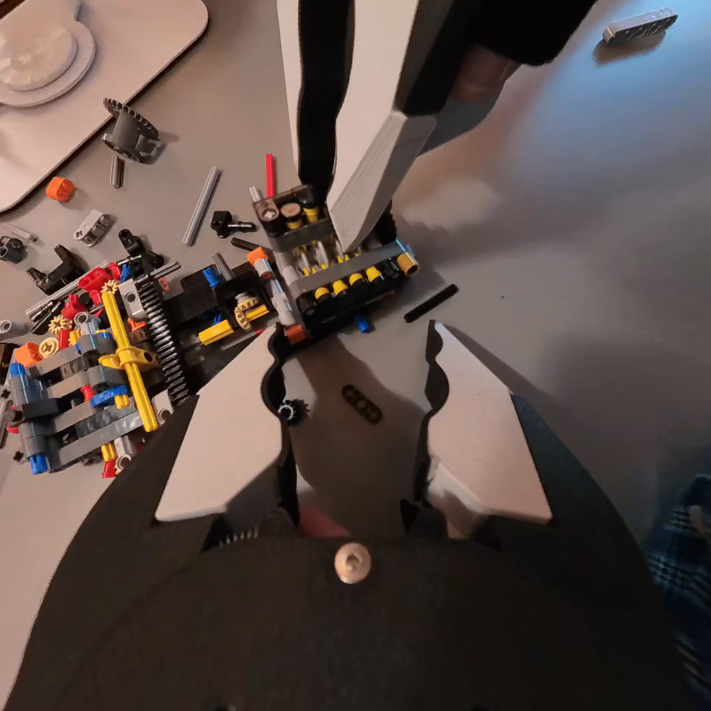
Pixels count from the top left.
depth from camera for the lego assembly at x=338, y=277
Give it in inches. It's 5.0 inches away.
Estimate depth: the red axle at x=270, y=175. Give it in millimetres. Its depth is about 181 millimetres.
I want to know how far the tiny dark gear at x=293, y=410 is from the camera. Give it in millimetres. Around 143 millimetres.
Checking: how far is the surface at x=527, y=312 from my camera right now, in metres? 0.150 metres from the camera.
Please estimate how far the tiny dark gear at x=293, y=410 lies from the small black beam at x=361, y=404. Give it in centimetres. Around 3.3 centimetres, point to point.
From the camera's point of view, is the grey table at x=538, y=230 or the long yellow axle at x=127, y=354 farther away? The grey table is more distant.
